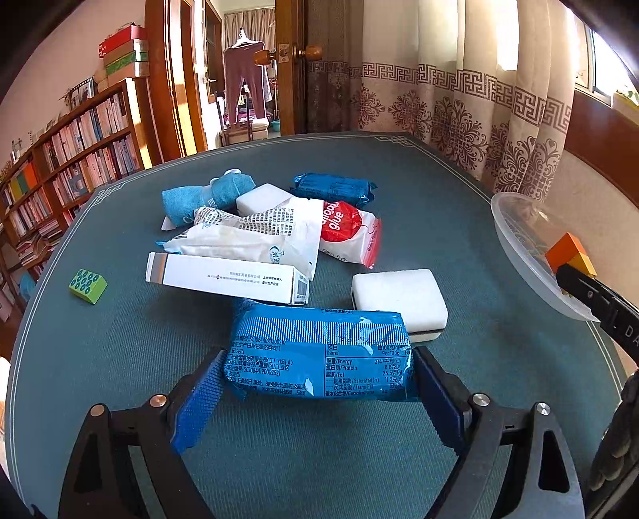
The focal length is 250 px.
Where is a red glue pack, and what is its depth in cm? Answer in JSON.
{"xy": [348, 231], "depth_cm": 20.6}
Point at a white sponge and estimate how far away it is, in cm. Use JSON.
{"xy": [399, 300], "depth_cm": 15.3}
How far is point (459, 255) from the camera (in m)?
0.222
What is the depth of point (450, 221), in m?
0.262
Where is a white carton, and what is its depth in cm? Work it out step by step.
Location: (224, 277)
Opposite edges: (225, 295), (230, 259)
Size in pixels = sqrt((230 - 225)^2 + (295 - 259)^2) = 36 px
True size ≈ 2.0 cm
Distance = focal length * true size / size in pixels = 250 * 2.0 / 36 = 13.9 cm
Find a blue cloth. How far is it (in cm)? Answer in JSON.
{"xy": [200, 195], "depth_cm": 23.4}
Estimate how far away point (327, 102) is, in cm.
72.5
